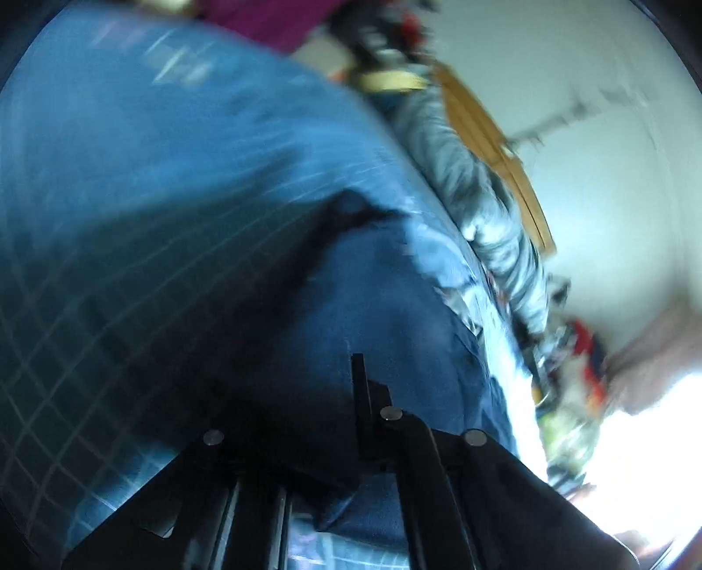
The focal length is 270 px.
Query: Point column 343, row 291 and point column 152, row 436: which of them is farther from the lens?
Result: point column 343, row 291
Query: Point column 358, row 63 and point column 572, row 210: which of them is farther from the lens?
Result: point column 572, row 210
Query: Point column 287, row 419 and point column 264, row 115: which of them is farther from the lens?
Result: point column 264, row 115
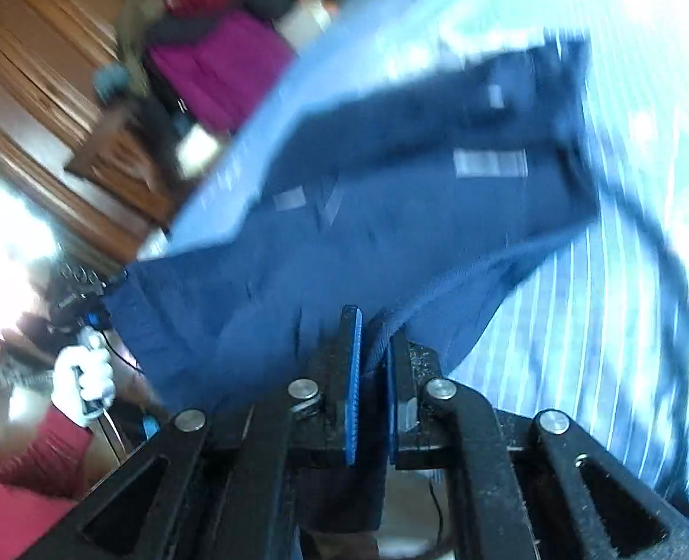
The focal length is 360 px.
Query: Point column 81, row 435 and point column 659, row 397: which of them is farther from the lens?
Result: point column 81, row 435
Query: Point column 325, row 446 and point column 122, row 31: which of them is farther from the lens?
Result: point column 122, row 31
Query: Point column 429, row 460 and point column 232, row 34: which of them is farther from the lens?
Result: point column 232, row 34
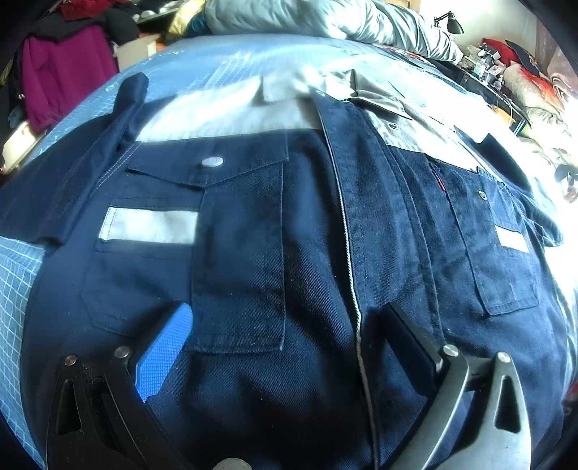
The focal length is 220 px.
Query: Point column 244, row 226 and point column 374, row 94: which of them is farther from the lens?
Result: point column 374, row 94
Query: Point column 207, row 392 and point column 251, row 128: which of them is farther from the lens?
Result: point column 251, row 128
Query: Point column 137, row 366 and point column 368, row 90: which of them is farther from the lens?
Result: point column 368, row 90
